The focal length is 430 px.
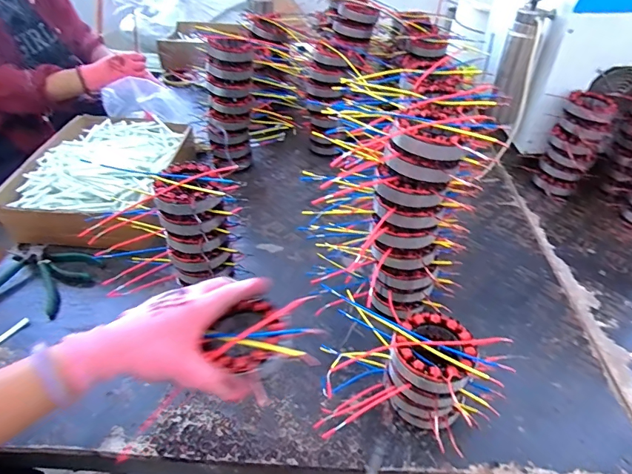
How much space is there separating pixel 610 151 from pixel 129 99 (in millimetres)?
1013

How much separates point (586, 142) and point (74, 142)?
3.154ft

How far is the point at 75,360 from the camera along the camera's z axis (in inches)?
13.10

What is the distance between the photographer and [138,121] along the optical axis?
35.45 inches

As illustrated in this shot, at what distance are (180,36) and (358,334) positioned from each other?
125.1 centimetres

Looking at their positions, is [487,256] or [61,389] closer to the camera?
[61,389]

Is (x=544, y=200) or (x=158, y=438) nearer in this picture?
(x=158, y=438)

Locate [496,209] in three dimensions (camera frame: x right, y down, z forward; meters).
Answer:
(0.350, -0.053, 0.836)

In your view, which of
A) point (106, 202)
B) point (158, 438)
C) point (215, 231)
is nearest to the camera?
point (158, 438)

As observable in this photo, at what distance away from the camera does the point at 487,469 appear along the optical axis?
1.545 feet

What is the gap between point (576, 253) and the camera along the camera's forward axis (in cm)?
74.0

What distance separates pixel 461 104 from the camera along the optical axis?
0.528 m

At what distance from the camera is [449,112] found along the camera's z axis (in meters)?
0.511

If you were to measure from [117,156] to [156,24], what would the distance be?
998mm

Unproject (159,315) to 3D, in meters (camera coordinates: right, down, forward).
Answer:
(-0.134, 0.067, 0.363)

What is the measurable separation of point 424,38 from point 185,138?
0.544m

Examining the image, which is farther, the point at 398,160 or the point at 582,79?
the point at 582,79

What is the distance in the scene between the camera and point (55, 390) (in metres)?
0.331

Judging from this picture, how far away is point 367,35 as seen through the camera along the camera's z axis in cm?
93.2

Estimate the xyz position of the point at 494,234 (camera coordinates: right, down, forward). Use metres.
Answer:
(0.326, -0.004, 0.783)

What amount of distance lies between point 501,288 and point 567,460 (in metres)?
0.264

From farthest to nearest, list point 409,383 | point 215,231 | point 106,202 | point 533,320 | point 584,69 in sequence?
1. point 584,69
2. point 106,202
3. point 533,320
4. point 215,231
5. point 409,383

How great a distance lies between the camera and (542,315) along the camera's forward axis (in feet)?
2.092
